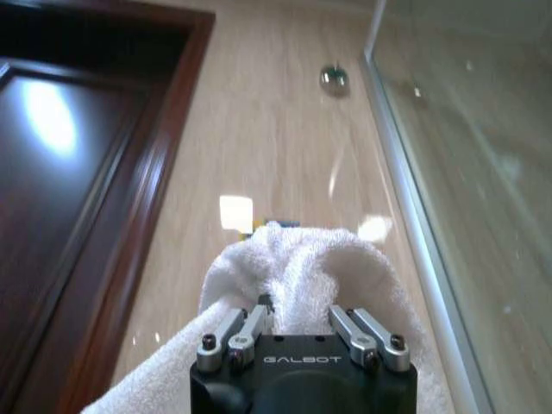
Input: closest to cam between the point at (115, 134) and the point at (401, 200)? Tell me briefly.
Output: Closer: the point at (401, 200)
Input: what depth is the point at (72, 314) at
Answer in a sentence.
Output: I'd estimate 542 millimetres.
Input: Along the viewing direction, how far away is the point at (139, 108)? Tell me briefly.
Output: Depth: 877 millimetres.
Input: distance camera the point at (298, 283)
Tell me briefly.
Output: Looks like 195 millimetres.
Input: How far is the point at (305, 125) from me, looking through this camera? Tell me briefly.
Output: 756 millimetres or so.
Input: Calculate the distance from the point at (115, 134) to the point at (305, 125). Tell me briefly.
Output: Roughly 546 millimetres.
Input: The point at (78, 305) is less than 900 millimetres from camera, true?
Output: yes
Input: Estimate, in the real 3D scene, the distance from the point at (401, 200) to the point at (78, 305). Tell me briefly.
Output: Roughly 712 millimetres in a straight line.
